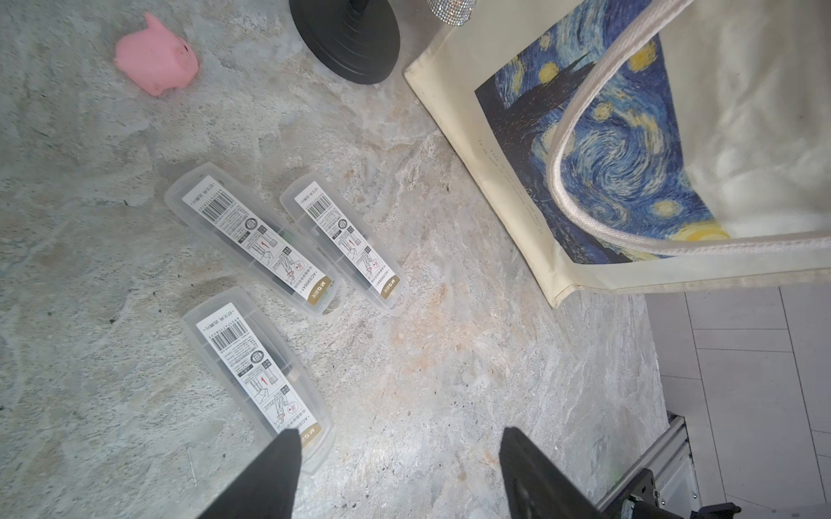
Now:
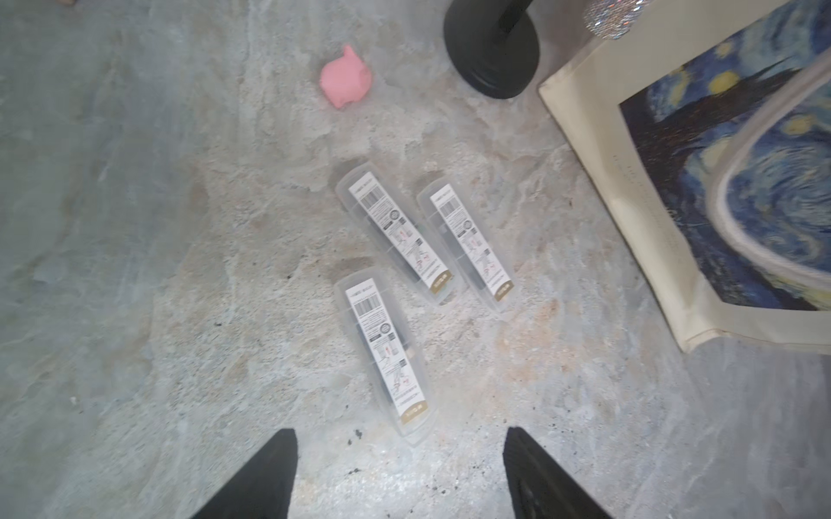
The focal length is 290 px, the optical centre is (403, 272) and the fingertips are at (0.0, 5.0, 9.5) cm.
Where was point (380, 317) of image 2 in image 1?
[248, 345]
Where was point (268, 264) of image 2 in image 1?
[76, 310]
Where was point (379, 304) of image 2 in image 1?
[245, 330]
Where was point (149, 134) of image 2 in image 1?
out of view
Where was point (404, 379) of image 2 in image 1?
[289, 407]
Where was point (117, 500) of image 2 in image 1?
out of view
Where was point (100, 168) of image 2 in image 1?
out of view
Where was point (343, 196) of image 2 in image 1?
[176, 208]
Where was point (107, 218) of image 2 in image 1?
out of view
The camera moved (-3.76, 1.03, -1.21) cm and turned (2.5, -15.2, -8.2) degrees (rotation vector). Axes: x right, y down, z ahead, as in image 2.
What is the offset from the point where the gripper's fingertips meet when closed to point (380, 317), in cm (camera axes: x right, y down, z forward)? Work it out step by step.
Match in image 1: (248, 345)
Lens distortion: small
Without the rotation = (248, 345) rotated by (-2.5, 15.2, 8.2) degrees = (327, 335)
Disparity in x = 327 - 380 = -53 px
Pixels from centre = 327 - 403 = -76 px
Depth = (focal length × move right - pixels from centre × move ahead) / disparity = (290 × (-3.76) - (-76) × (-1.21)) / (-53) = (-1090.4 - 91.96) / (-53) = -1182.36 / (-53) = 22.3 cm
Right of the camera ≈ -1.8 cm
Down from the camera ≈ 3.2 cm
From the fingertips = (right, down, depth) - fingertips = (-1.8, 3.2, 22.3) - (0.0, 5.0, 9.5) = (-1.8, -1.8, 12.8) cm
Between the fingers? no
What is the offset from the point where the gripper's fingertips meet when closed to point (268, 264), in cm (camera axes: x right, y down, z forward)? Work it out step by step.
Match in image 1: (76, 310)
Lens distortion: small
Without the rotation = (76, 310) rotated by (-2.5, 15.2, 8.2) degrees = (210, 281)
Disparity in x = 210 - 268 = -58 px
Pixels from centre = 210 - 403 = -193 px
Depth = (focal length × move right - pixels from centre × move ahead) / disparity = (290 × (-3.76) - (-193) × (-1.21)) / (-58) = (-1090.4 - 233.53) / (-58) = -1323.93 / (-58) = 22.8 cm
Right of the camera = (x - centre x) × depth / focal length = (268 - 403) × 22.8 / 290 = -10.6 cm
Down from the camera = (y - centre y) × depth / focal length = (264 - 272) × 22.8 / 290 = -0.6 cm
From the fingertips = (right, down, depth) - fingertips = (-10.6, -0.6, 22.8) - (0.0, 5.0, 9.5) = (-10.6, -5.6, 13.3) cm
Between the fingers? no
